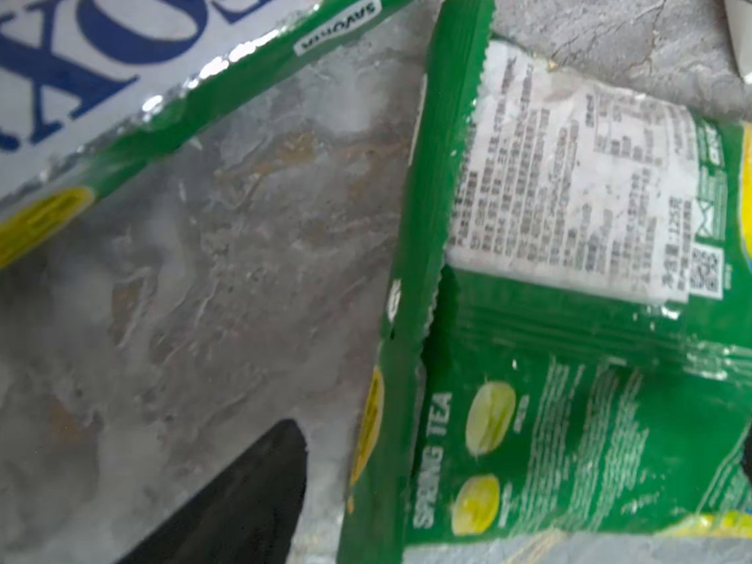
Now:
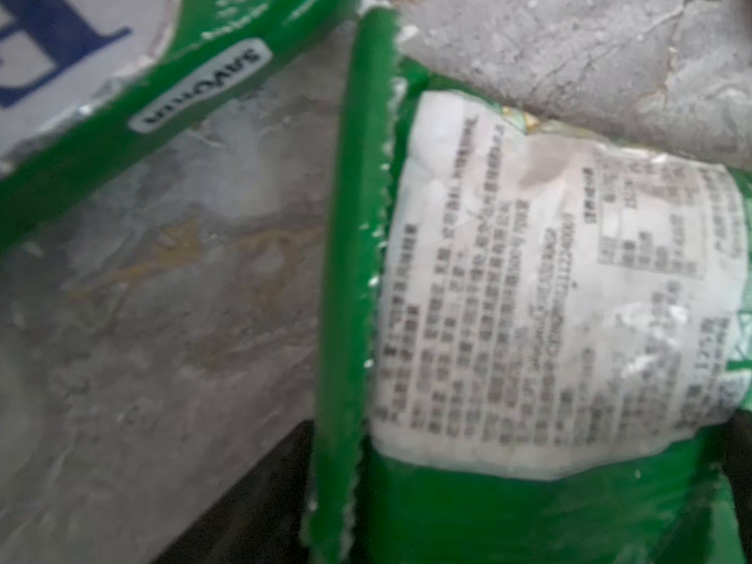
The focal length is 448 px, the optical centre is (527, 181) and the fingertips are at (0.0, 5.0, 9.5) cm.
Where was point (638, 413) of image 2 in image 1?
[625, 255]
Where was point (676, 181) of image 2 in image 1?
[649, 110]
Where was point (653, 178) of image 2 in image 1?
[634, 107]
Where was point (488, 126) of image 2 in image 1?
[523, 64]
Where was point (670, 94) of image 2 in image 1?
[654, 66]
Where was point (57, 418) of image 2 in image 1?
[205, 271]
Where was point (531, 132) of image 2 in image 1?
[552, 71]
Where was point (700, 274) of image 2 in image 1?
[664, 166]
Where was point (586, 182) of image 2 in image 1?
[588, 103]
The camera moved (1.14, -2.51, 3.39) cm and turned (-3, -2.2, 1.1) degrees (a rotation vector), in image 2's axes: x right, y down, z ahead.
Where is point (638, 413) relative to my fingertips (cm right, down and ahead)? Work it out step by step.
Same point in image 1: (625, 255)
Lens distortion: small
Without the rotation = (625, 255) rotated by (3, 2.2, -1.1) degrees = (644, 230)
Disparity in y = 230 - 413 = -183 px
Pixels from centre = 230 - 181 = 49 px
Depth = (focal length * move down - pixels from centre * move ahead) / disparity = (448 * (-2.51) - 49 * 3.39) / (-183) = (-1124.48 - 166.11) / (-183) = -1290.59 / (-183) = 7.1 cm
Right of the camera ≈ 1.8 cm
Down from the camera ≈ 3.4 cm
From the fingertips = (right, down, depth) - fingertips = (1.8, 3.4, 7.1) - (0.0, 5.0, 9.5) = (1.8, -1.6, -2.4) cm
Between the fingers? no
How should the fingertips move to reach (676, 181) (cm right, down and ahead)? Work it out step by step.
Same point in image 1: (649, 110)
Lens distortion: small
Without the rotation = (649, 110) rotated by (3, 2.2, -1.1) degrees = (667, 82)
Disparity in y = 82 - 181 = -99 px
Pixels from centre = 82 - 181 = -99 px
Depth = (focal length * move down - pixels from centre * move ahead) / disparity = (448 * (-2.51) - (-99) * 3.39) / (-99) = (-1124.48 - (-335.61)) / (-99) = -788.87 / (-99) = 8.0 cm
Right of the camera = (x - centre x) * depth / focal length = (676 - 527) * 8.0 / 448 = 2.7 cm
Down from the camera = (y - centre y) * depth / focal length = (181 - 181) * 8.0 / 448 = 0.0 cm
From the fingertips = (right, down, depth) - fingertips = (2.7, 0.0, 8.0) - (0.0, 5.0, 9.5) = (2.7, -5.0, -1.5) cm
Between the fingers? no
